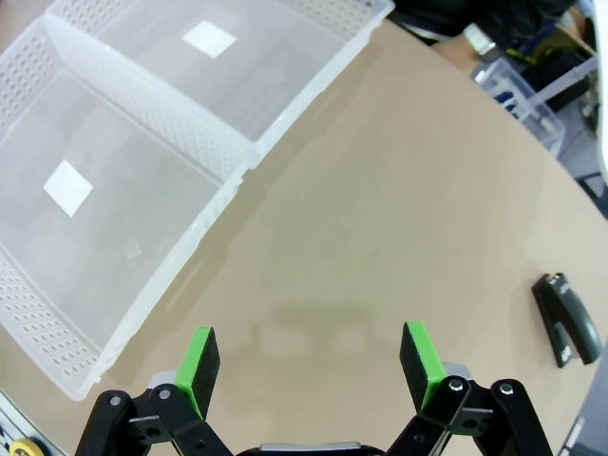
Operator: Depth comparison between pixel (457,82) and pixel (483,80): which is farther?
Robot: pixel (483,80)
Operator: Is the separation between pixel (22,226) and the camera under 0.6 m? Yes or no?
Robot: yes
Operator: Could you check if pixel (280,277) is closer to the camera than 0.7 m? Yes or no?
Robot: yes
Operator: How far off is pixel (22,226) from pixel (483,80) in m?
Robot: roughly 1.784 m
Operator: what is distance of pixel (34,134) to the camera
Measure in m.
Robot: roughly 0.271 m
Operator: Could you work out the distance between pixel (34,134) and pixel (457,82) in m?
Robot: roughly 0.480 m
